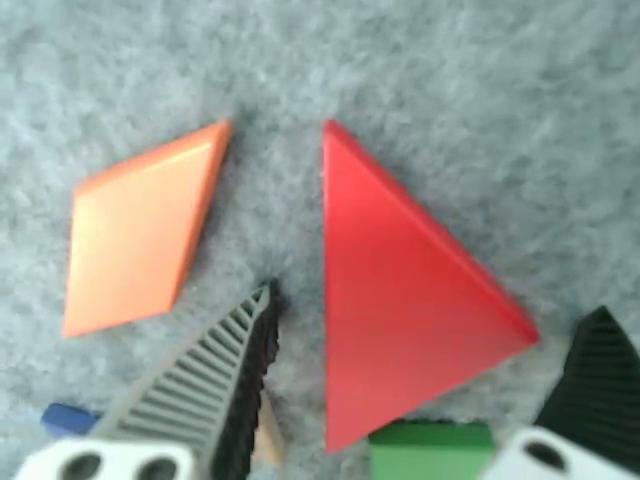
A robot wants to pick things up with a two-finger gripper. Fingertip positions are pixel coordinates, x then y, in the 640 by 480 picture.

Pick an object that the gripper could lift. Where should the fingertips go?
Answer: [[35, 193], [243, 269]]

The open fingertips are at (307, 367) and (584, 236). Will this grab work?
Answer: No

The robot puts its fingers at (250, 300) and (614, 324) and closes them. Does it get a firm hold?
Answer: Yes

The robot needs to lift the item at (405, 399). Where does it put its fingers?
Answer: [[283, 306], [578, 320]]

